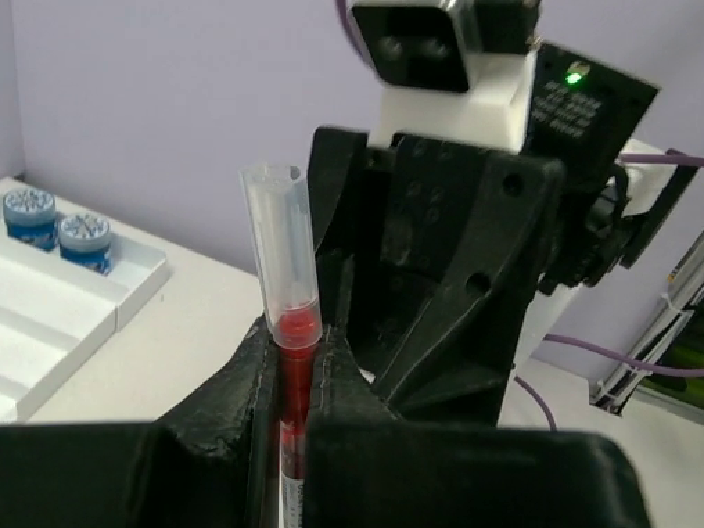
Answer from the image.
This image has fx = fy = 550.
the point at column 701, row 71 distance to camera - 23.6 inches.
the point at column 442, row 351 z-depth - 6.6 inches.
depth at the point at column 373, row 356 - 9.0 inches.
camera-to-point at column 56, row 413 distance - 21.3 inches.
the point at column 226, row 255 depth - 34.6 inches.
the point at column 478, row 376 vs the point at column 122, row 276 farther - The point at column 122, row 276.
measured distance the point at column 373, row 356 to the point at column 122, row 276 - 23.9 inches.
